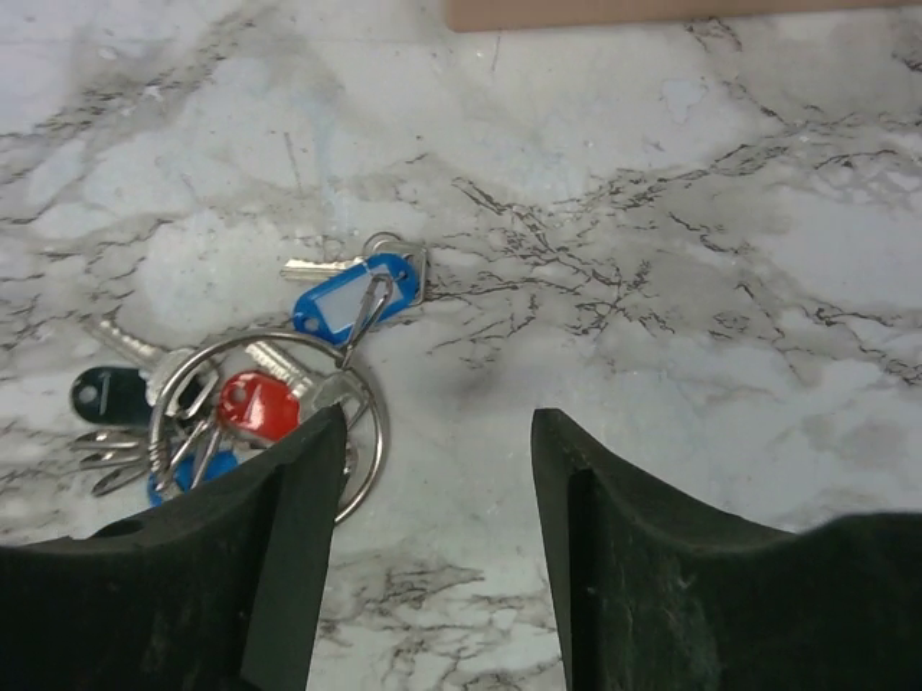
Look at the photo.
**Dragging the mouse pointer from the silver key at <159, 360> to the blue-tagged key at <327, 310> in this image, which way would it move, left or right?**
right

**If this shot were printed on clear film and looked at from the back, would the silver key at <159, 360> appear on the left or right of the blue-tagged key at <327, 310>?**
right

